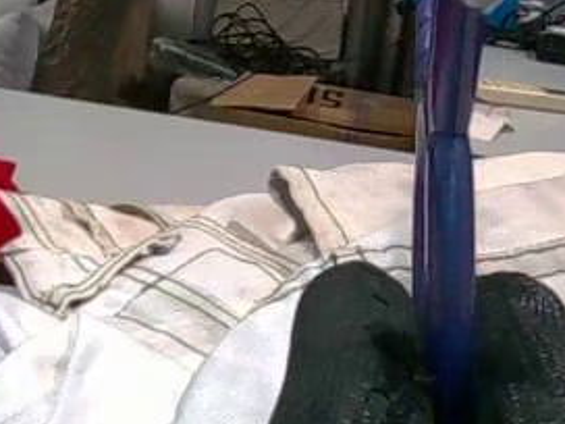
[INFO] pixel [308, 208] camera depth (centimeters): 30
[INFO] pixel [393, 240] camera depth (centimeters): 26
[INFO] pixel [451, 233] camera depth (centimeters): 9
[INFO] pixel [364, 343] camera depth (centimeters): 7
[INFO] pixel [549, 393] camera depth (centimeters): 7
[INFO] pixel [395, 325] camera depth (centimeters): 8
